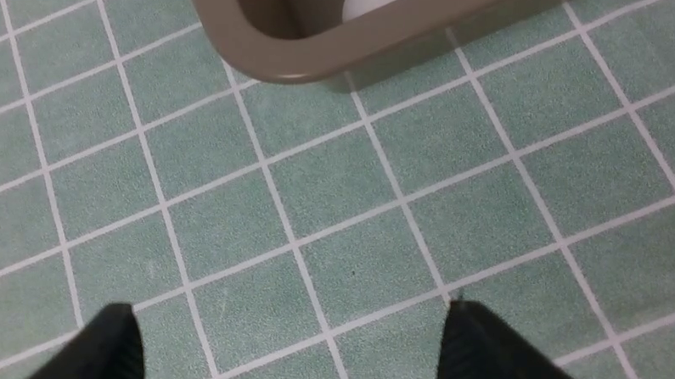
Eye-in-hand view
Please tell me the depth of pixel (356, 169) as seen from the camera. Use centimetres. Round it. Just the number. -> 32
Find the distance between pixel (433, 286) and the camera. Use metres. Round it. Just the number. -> 0.30
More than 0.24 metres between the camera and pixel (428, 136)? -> Yes.
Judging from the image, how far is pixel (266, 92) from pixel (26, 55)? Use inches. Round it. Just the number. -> 5
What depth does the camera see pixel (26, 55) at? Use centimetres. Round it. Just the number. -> 36
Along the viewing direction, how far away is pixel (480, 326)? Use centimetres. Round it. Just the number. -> 11
